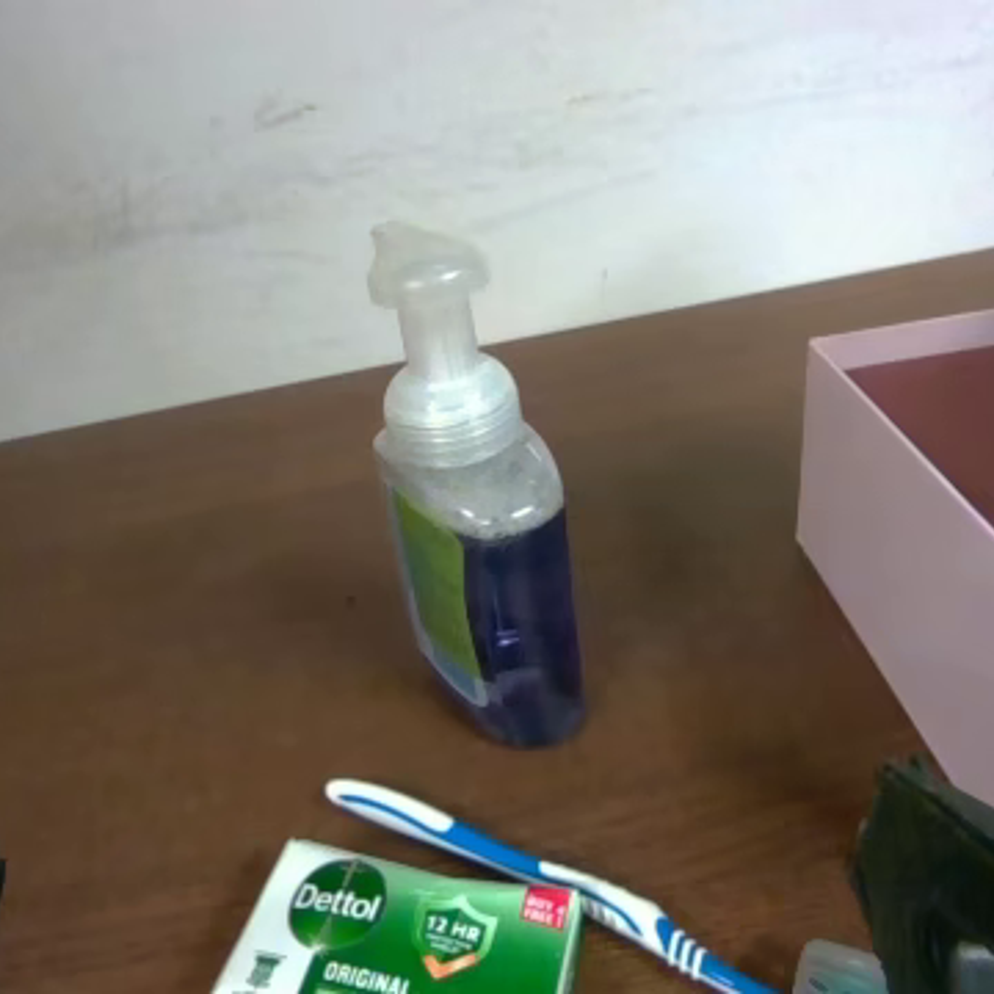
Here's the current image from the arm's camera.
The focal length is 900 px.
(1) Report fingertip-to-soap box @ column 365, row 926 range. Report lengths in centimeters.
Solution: 16.1 centimeters
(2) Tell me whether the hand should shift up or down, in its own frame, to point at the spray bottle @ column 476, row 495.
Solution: down
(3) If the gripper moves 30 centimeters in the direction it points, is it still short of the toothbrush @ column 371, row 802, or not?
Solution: no
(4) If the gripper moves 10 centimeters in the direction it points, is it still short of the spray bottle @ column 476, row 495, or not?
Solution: yes
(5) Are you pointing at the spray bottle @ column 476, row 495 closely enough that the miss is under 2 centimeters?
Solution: no
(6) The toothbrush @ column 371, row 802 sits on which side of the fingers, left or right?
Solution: left
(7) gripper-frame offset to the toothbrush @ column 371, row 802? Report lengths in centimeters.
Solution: left: 2.0 centimeters, down: 14.8 centimeters, forward: 15.1 centimeters
